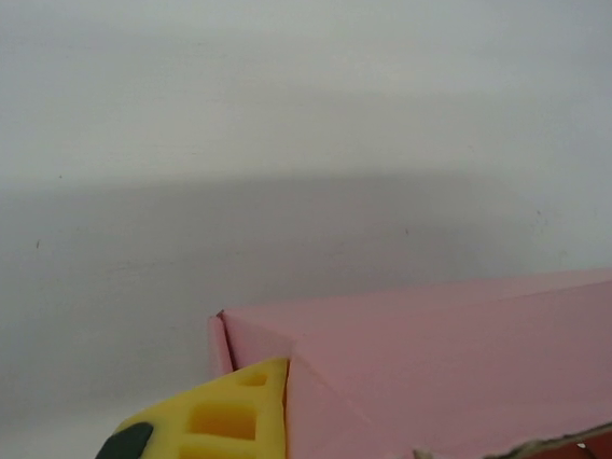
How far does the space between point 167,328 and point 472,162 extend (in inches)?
8.95

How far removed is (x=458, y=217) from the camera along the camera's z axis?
0.27 meters

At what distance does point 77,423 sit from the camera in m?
0.16

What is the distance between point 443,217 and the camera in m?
0.27

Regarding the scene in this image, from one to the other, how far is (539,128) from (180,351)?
31.2 centimetres

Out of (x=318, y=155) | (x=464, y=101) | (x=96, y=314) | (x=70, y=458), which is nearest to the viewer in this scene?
(x=70, y=458)

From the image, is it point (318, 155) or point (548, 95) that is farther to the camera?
point (548, 95)

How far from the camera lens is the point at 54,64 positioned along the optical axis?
22.8 centimetres

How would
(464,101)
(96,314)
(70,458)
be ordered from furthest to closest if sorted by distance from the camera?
(464,101) → (96,314) → (70,458)

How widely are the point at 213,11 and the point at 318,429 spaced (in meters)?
0.29

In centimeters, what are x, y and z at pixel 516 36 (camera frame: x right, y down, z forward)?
(19.0, -17.5, 38.4)

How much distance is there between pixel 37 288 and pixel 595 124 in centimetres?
42.1

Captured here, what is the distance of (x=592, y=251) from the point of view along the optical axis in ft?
0.97

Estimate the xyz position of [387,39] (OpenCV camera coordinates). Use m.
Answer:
(0.063, -0.147, 0.326)

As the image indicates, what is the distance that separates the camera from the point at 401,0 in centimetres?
35.4

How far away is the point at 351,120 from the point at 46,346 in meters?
0.21

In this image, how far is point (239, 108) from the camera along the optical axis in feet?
0.83

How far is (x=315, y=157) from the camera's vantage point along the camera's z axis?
25.5 cm

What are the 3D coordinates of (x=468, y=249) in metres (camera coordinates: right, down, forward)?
(0.099, 0.012, 0.262)

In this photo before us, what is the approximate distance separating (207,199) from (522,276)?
0.20 m

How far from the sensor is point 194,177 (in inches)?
8.86

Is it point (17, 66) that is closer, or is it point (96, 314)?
point (96, 314)

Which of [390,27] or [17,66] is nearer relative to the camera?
[17,66]
